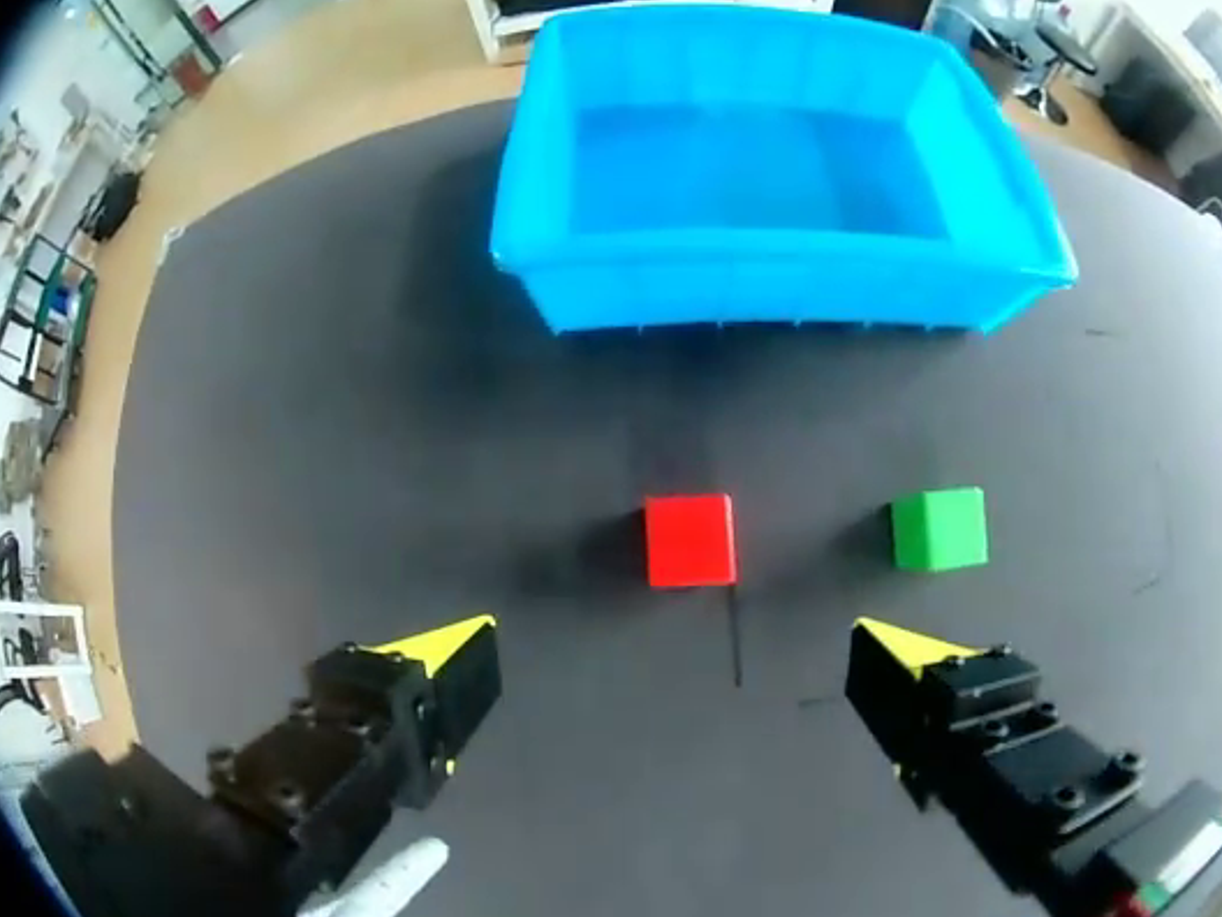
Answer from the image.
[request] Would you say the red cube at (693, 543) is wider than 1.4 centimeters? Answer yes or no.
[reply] yes
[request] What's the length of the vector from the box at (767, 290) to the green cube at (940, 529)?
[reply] about 11.2 centimeters
